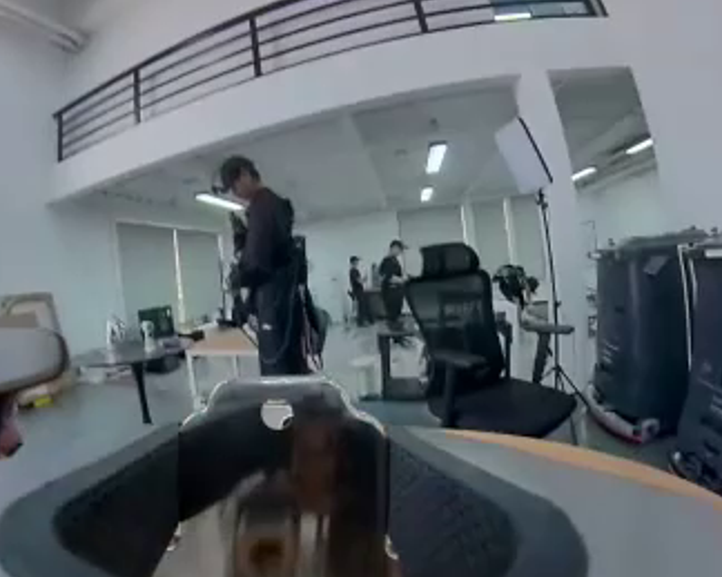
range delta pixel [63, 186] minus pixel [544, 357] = 1.4 m
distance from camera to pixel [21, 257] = 2.6 m
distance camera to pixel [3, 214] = 2.4 m
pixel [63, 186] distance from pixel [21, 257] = 1.0 m
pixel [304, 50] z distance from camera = 2.7 m
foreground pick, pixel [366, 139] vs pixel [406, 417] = pixel [406, 417]
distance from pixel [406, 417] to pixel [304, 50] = 3.3 m
